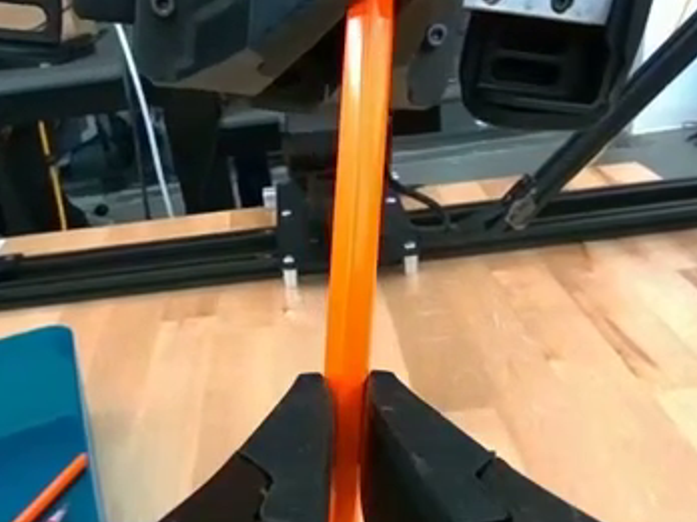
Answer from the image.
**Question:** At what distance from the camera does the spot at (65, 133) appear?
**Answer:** 250.5 centimeters.

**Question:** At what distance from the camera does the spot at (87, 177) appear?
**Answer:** 278.2 centimeters.

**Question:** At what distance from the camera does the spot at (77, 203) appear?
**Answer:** 264.1 centimeters.

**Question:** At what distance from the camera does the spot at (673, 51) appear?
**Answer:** 53.5 centimeters.

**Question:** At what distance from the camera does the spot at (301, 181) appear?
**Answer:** 56.9 centimeters.

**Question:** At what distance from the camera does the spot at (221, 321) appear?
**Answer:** 52.3 centimeters.

